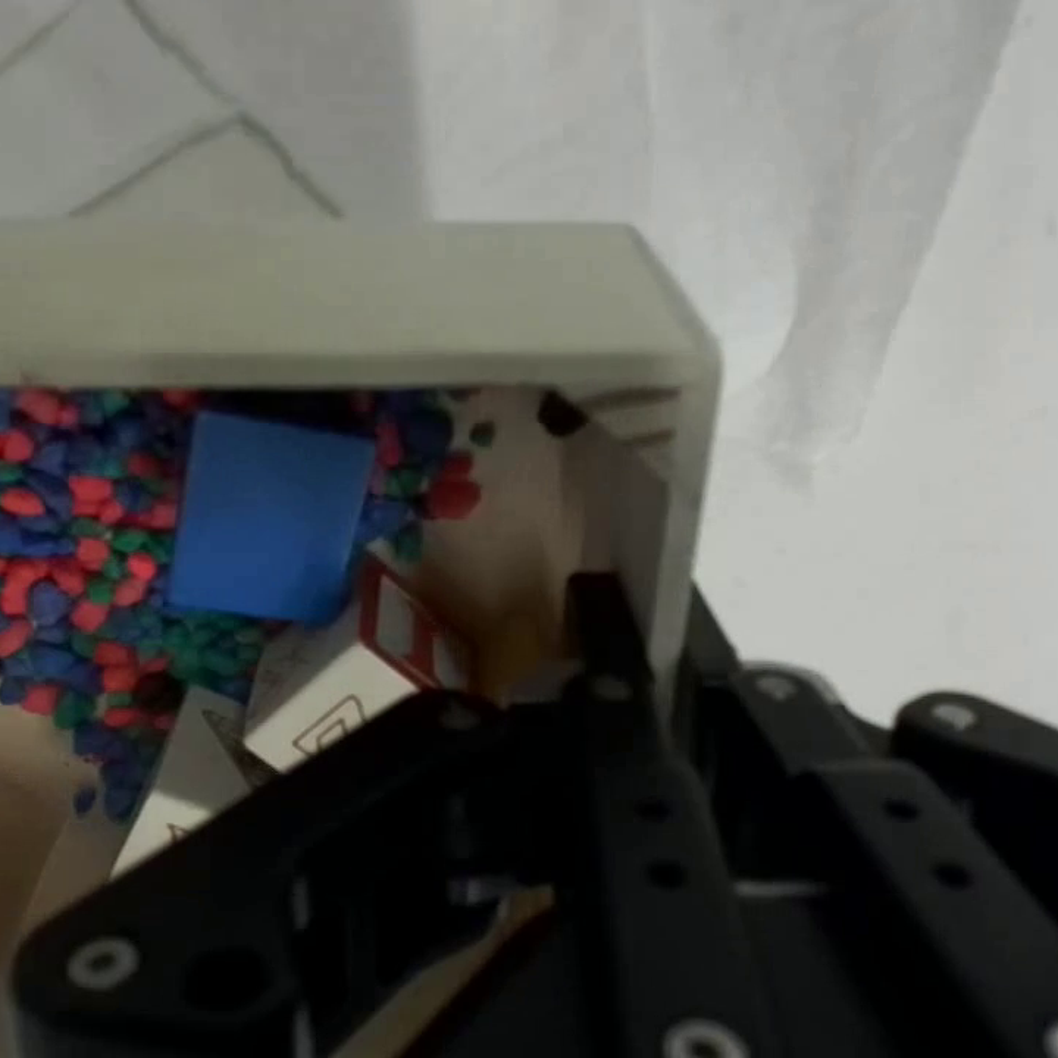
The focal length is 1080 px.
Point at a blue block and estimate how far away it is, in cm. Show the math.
Position in the image: (275, 487)
Edges: (179, 505), (354, 536)
Size in the image = √((354 − 179)² + (536 − 505)²) = 178 px
Real size ≈ 3.3 cm
Distance = focal length × real size ÷ size in the image = 1080 × 3.3 ÷ 178 = 20.0 cm
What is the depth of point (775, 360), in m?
0.24
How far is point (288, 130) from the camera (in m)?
0.23
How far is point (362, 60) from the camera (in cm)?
22.6
